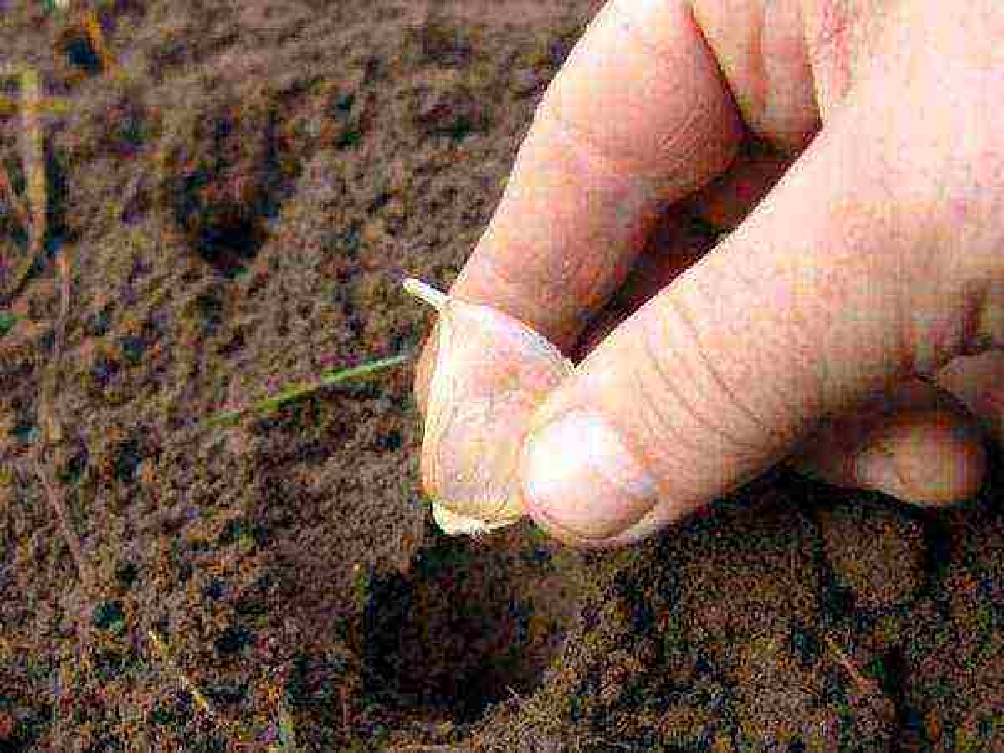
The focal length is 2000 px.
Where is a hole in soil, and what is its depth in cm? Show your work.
Position in the image: (469, 623)
Opposite edges: (365, 688), (578, 556)
Span in the image = sqrt((578 - 365)**2 + (688 - 556)**2) = 251 px
Actual span ~ 3.1 cm
Depth = focal length * actual span / span in the image = 2000 * 3.1 / 251 = 24.7 cm
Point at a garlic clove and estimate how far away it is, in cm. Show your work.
Position in the image: (479, 410)
Opposite edges: (472, 534), (489, 307)
Span in the image = sqrt((489 - 472)**2 + (534 - 307)**2) = 228 px
Actual span ~ 2.6 cm
Depth = focal length * actual span / span in the image = 2000 * 2.6 / 228 = 22.8 cm
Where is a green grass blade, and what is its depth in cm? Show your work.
Position in the image: (305, 390)
Opposite edges: (203, 425), (409, 355)
Span in the image = sqrt((409 - 203)**2 + (425 - 355)**2) = 218 px
Actual span ~ 2.8 cm
Depth = focal length * actual span / span in the image = 2000 * 2.8 / 218 = 25.7 cm
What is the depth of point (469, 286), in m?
0.26
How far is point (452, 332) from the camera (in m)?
0.23
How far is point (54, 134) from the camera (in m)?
0.30
